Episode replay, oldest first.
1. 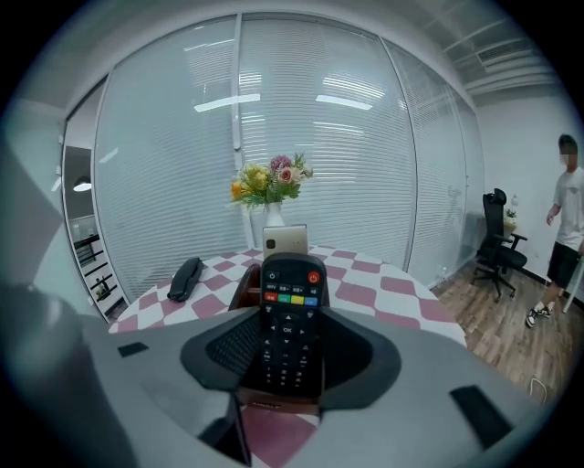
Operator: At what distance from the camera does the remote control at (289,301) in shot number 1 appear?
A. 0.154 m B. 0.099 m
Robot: B
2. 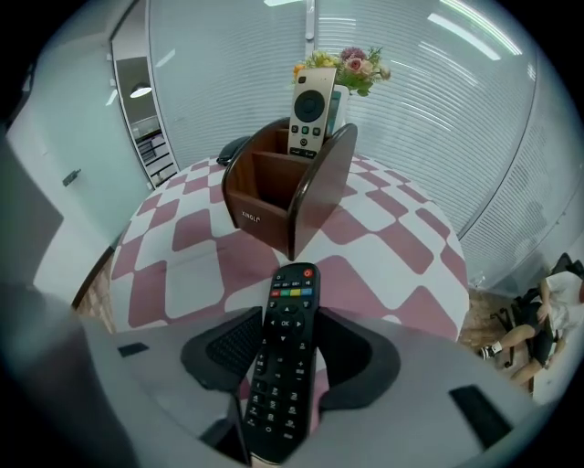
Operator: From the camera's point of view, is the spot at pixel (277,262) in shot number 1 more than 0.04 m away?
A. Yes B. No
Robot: A
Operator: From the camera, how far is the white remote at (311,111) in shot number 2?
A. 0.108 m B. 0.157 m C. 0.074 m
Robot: A
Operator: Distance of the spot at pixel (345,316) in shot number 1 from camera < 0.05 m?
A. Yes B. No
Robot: B
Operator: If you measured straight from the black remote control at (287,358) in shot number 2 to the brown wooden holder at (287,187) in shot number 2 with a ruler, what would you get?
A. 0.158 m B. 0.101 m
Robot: A
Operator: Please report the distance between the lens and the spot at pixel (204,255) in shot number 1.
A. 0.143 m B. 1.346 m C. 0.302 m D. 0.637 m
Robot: D
